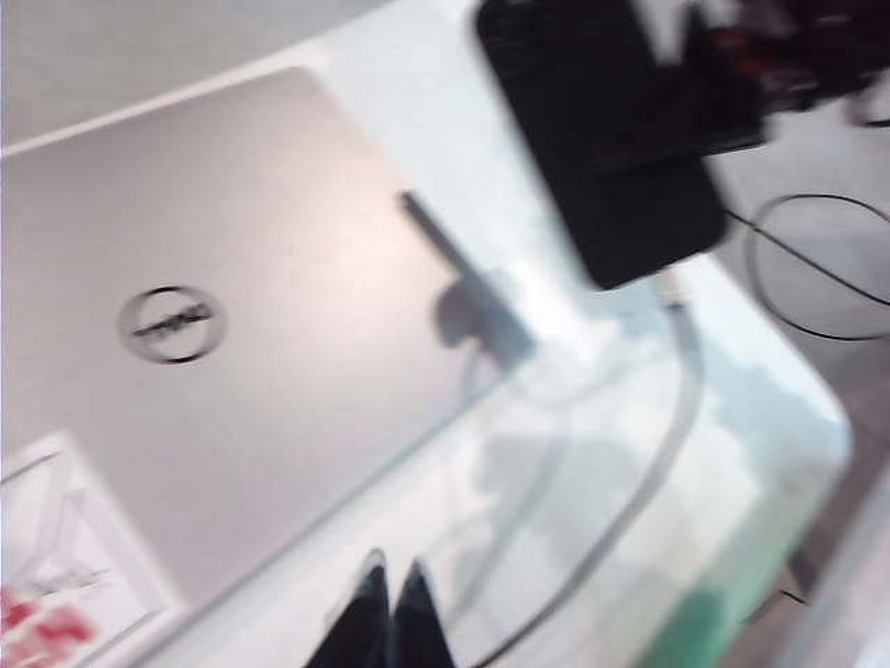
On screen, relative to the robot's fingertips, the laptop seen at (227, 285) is higher.
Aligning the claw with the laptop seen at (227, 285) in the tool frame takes 10.8 cm to the left and 5.2 cm down.
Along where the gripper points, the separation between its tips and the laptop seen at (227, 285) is 22.3 cm.
